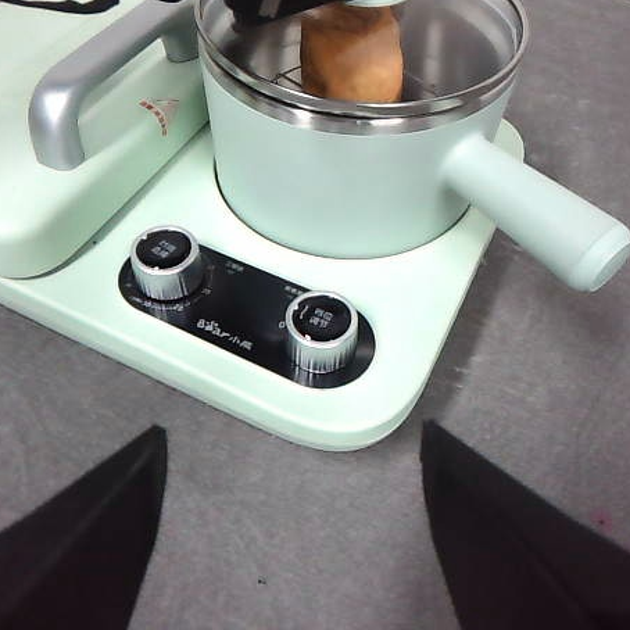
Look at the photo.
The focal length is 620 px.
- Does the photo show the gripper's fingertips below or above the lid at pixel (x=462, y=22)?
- below
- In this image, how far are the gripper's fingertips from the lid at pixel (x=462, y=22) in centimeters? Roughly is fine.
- 29 cm
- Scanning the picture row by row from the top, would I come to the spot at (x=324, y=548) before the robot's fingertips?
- no
